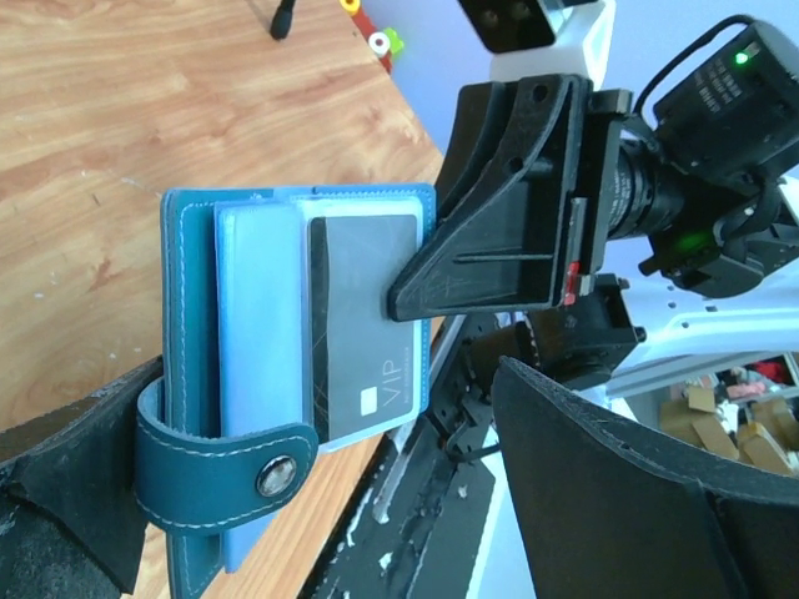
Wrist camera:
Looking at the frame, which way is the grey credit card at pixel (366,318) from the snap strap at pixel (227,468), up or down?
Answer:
Up
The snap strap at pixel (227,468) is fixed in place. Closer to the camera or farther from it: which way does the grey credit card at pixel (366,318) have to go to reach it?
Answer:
Closer
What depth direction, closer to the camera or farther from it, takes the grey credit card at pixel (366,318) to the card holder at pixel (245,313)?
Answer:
Closer
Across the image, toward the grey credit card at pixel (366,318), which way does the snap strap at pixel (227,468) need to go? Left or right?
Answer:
Right
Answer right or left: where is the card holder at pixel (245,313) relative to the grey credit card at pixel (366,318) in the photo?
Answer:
Left
